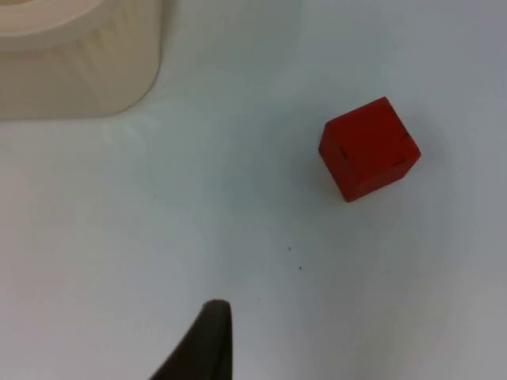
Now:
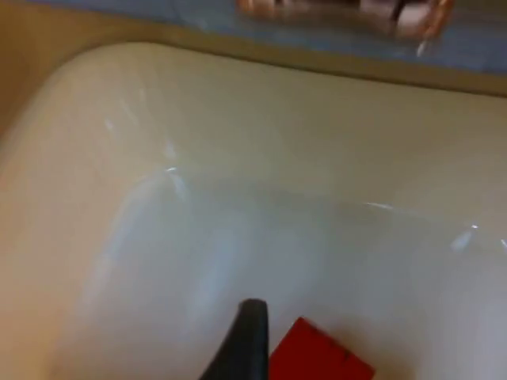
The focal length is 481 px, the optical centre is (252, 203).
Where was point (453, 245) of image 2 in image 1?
out of view
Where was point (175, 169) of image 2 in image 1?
out of view
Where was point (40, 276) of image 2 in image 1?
out of view
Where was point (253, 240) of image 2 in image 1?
out of view
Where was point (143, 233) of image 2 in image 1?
out of view
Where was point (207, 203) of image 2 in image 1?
out of view
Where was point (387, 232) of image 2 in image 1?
out of view
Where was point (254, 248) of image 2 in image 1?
out of view
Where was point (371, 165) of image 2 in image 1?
out of view
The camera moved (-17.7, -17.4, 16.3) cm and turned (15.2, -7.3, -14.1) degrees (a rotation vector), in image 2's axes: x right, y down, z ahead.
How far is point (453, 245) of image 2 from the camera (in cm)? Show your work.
Same point in image 1: out of view, so can't triangulate
Estimated depth ≈ 35.9 cm
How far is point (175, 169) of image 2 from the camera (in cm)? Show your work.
Same point in image 1: out of view, so can't triangulate
Estimated depth ≈ 40.2 cm
